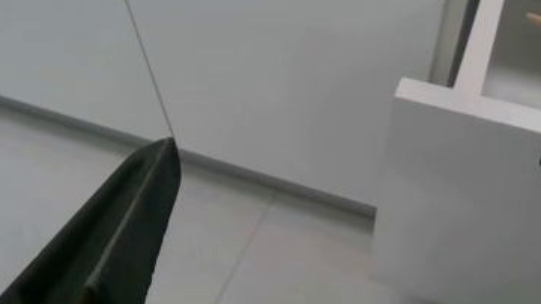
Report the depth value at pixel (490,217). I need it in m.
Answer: The depth is 0.305 meters.
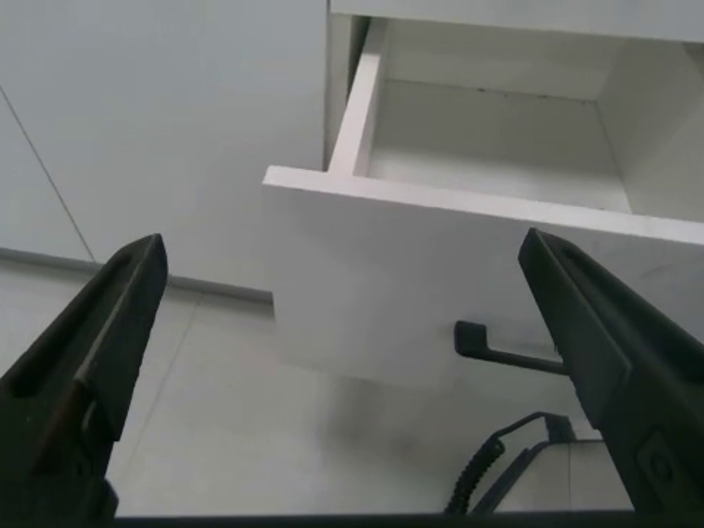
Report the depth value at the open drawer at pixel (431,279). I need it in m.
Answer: The depth is 0.323 meters.
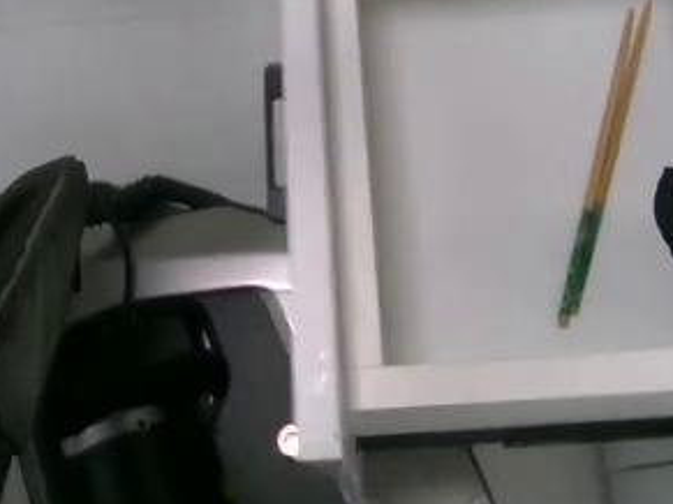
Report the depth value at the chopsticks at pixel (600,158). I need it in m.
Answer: The depth is 0.499 meters.
